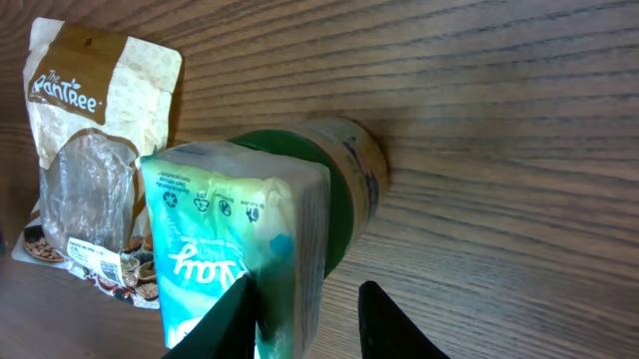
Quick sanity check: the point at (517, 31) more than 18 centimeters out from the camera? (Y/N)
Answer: N.
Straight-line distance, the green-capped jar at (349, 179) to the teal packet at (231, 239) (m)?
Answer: About 0.056 meters.
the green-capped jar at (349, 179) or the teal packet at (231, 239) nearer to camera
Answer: The teal packet.
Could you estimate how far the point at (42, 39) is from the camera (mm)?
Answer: About 253 millimeters.
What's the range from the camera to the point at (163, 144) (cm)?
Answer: About 23.6 centimeters.
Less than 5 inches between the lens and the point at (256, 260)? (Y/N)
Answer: Y.
